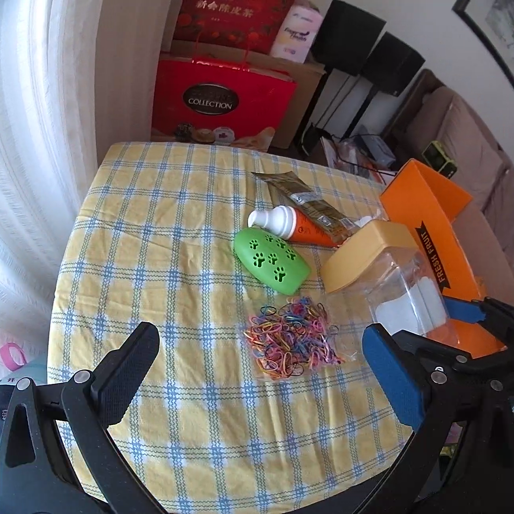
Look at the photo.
**How long is the green paw-print case at (267,256) please? Roughly is fine.**
About 71 mm.

**Is the green paw-print case at (267,256)'s width bigger than 52 mm?**
nope

**Estimate how far from the lens the brown packet at (335,223) is. Roughly is fine.**
It's 246 mm away.

